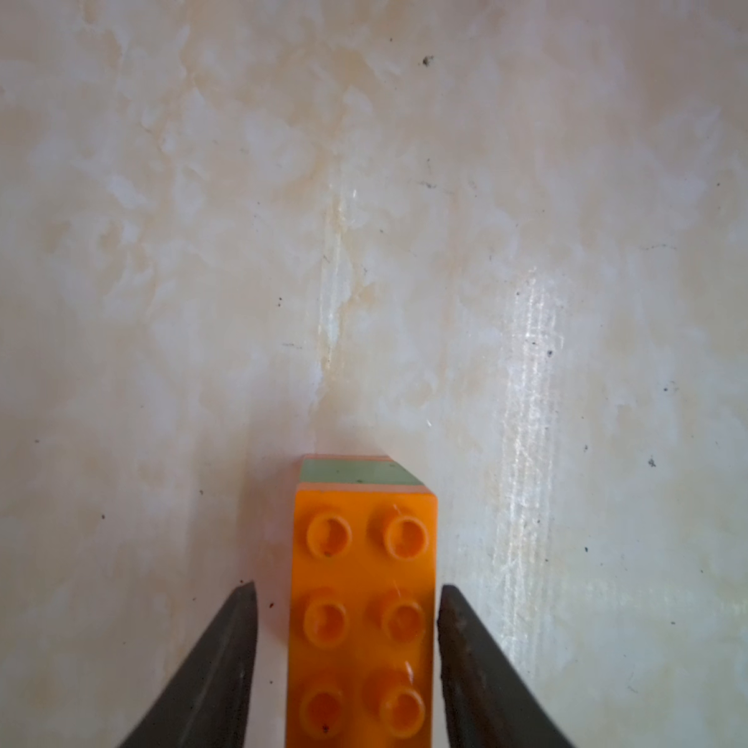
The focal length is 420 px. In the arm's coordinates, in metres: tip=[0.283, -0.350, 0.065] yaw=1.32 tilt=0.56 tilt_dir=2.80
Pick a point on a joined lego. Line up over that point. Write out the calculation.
Joined lego: pixel (362, 616)
Where the gripper would land: (347, 602)
Gap right in the picture ≈ 0.002 m
Gap up in the picture ≈ 0.000 m
Picture right, in the arm's axes = (cos(yaw), sin(yaw)) = (cos(1.32), sin(1.32)) = (0.248, 0.969)
Picture up, in the arm's axes = (-sin(yaw), cos(yaw)) = (-0.969, 0.248)
Move = gap right * picture right + gap up * picture up = 0.002 * (0.248, 0.969) + 0.000 * (-0.969, 0.248) = (0.000, 0.002) m
Goal = tip + move = (0.283, -0.350) + (0.000, 0.002) = (0.283, -0.348) m
Distance to move = sqrt(0.000^2 + 0.002^2) = 0.002 m
Lined up to begin with (within 0.02 m)? 0.002 < 0.02, so yes
